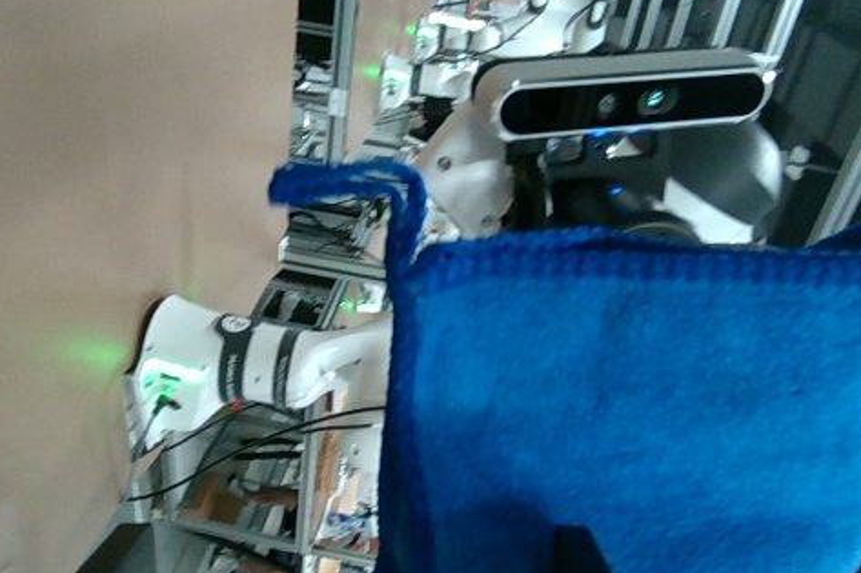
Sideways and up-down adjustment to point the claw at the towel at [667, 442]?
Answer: Right by 6.6 centimetres / up by 3.5 centimetres.
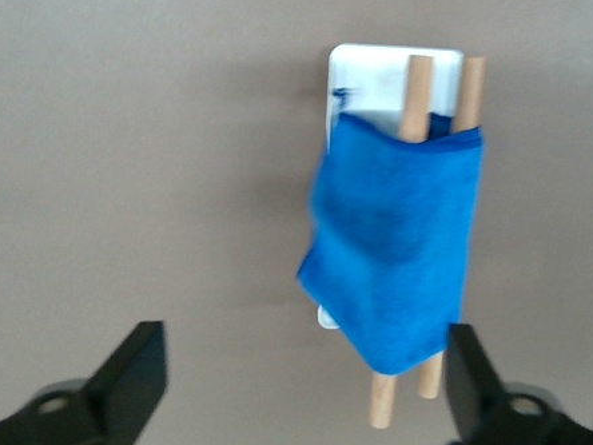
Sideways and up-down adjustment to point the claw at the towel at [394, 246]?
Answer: Right by 4.3 centimetres / up by 0.1 centimetres.
